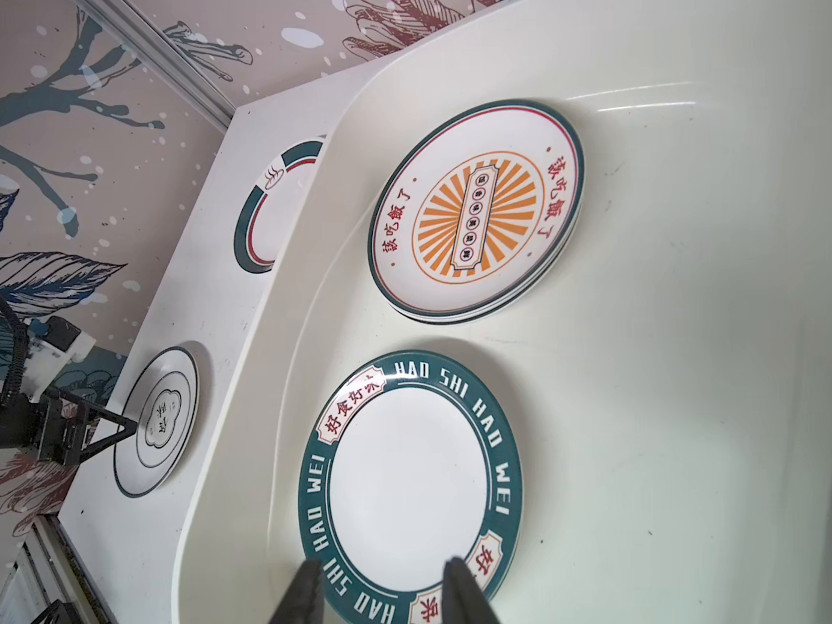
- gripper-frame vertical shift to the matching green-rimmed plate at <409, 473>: 12.5 centimeters down.
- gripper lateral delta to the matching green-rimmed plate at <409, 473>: 2.3 centimeters to the right.
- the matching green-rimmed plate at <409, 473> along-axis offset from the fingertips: 16.4 centimeters.
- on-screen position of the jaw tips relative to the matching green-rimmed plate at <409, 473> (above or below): Below.
